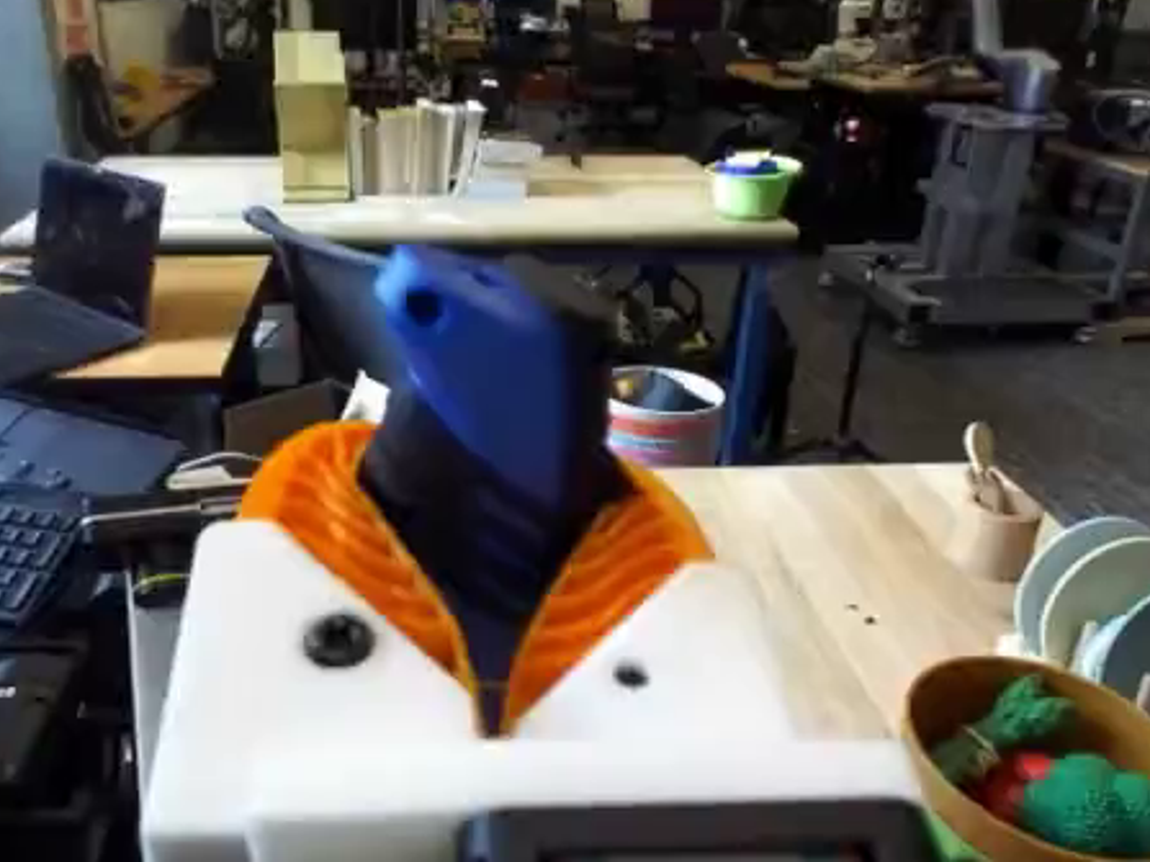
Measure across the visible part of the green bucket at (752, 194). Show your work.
Actual span ≈ 17.7 cm
Edges: (713, 186), (791, 186)
Apparent span = 791 − 713 = 78 px
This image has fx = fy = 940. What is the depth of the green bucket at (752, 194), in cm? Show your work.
Depth = focal length × actual span ÷ apparent span = 940 × 17.7 ÷ 78 = 213.3 cm
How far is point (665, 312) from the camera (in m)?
3.16
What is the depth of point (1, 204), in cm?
246.4
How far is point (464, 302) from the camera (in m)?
0.17
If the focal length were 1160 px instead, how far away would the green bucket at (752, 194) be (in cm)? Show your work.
Depth = focal length × actual span ÷ apparent span = 1160 × 17.7 ÷ 78 = 263.2 cm
